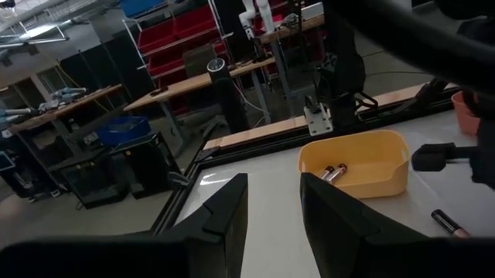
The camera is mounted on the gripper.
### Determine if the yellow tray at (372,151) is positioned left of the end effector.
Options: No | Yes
No

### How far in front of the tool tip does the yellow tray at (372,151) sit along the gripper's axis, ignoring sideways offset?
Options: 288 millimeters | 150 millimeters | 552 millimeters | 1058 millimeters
288 millimeters

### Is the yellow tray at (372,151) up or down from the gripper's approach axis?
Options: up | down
down

